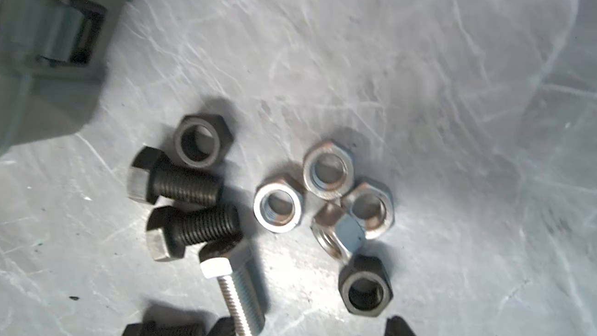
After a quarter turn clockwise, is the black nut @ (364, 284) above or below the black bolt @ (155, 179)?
below
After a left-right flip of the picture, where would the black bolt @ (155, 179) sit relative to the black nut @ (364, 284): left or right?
right
